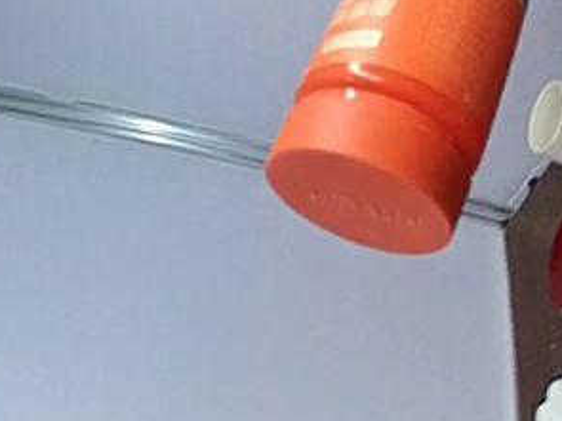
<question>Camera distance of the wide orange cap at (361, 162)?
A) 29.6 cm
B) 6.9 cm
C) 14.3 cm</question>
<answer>C</answer>
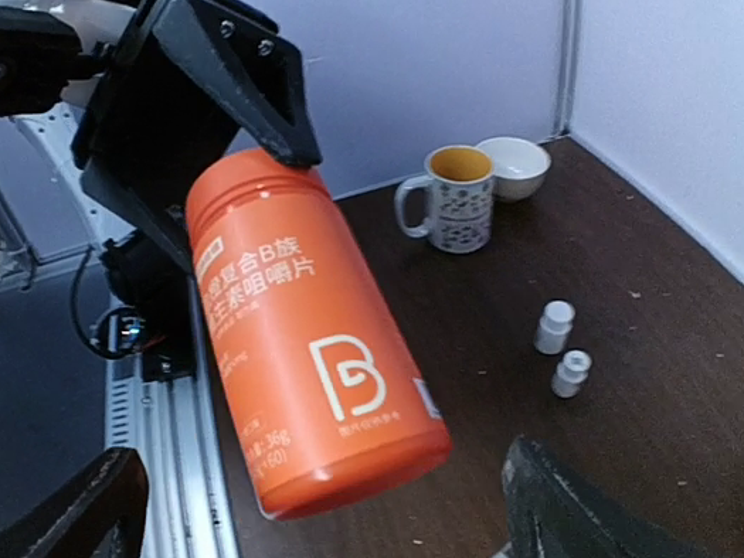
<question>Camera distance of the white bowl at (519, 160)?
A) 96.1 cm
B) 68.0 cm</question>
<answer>B</answer>
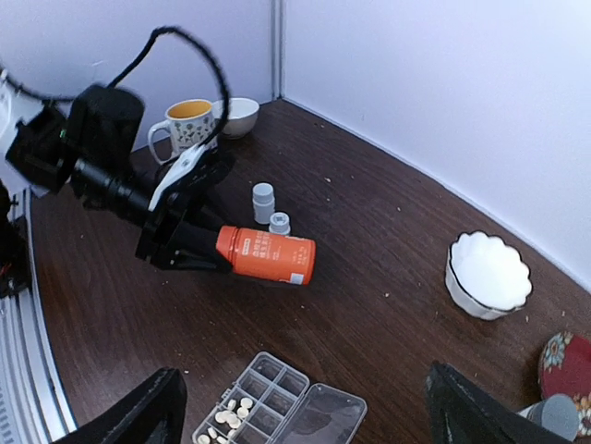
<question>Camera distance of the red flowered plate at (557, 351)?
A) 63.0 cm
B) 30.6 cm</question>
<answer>B</answer>
